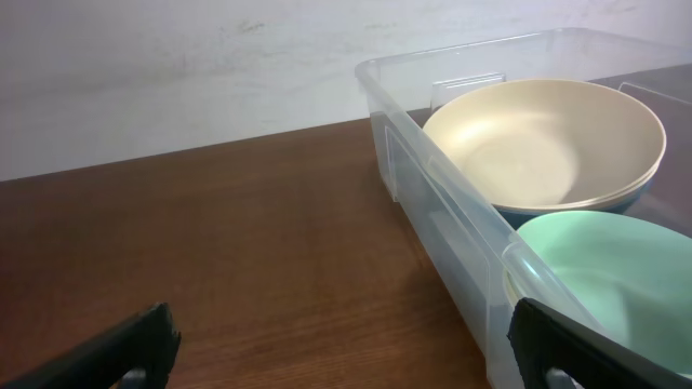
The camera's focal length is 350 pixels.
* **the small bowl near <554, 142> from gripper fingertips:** 37.8 cm
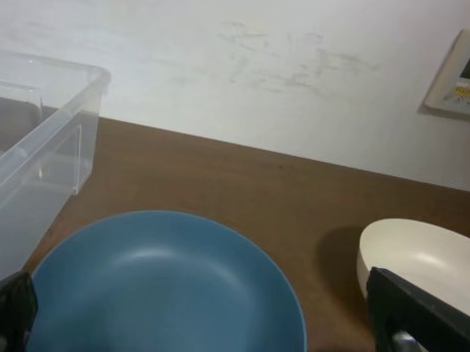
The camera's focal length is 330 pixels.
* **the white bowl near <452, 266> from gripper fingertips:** 41.9 cm
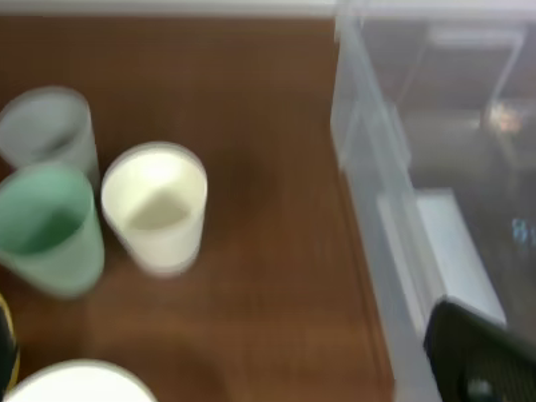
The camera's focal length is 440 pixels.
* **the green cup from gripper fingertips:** 29.8 cm
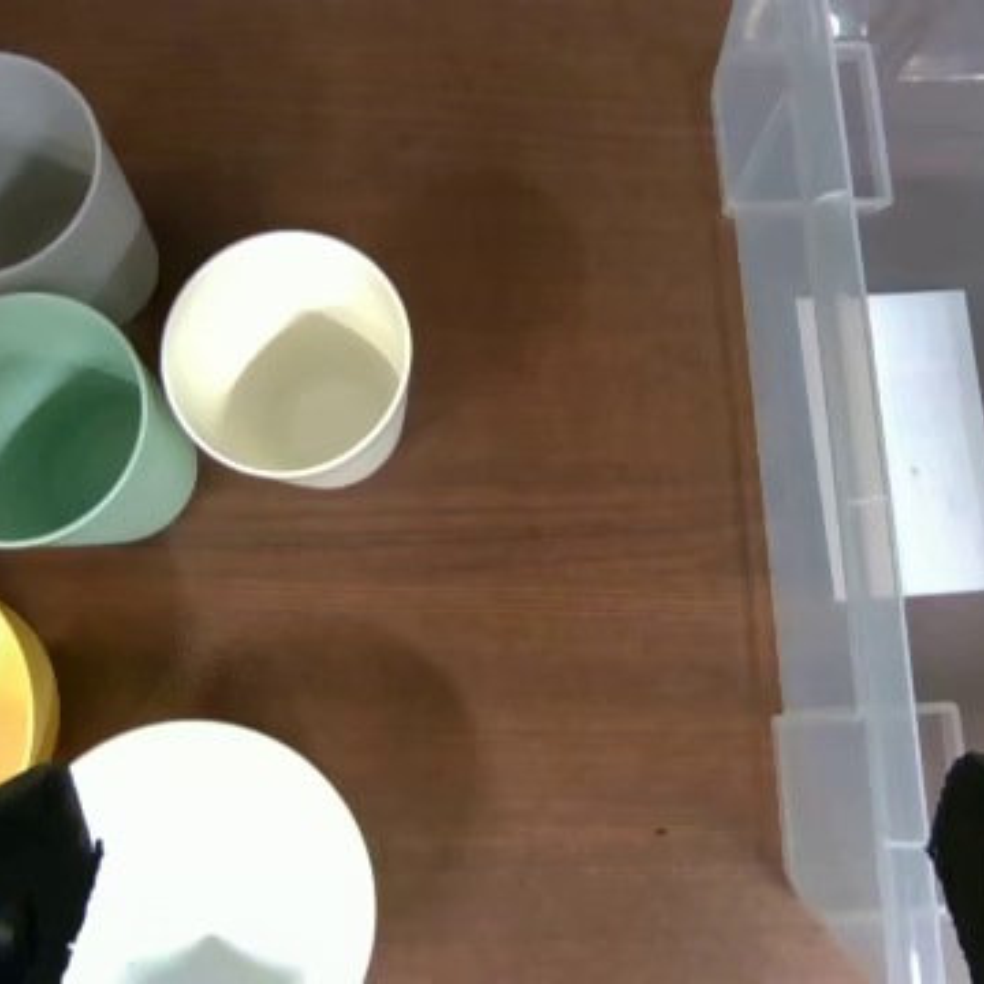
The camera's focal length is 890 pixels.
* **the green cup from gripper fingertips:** 30.0 cm
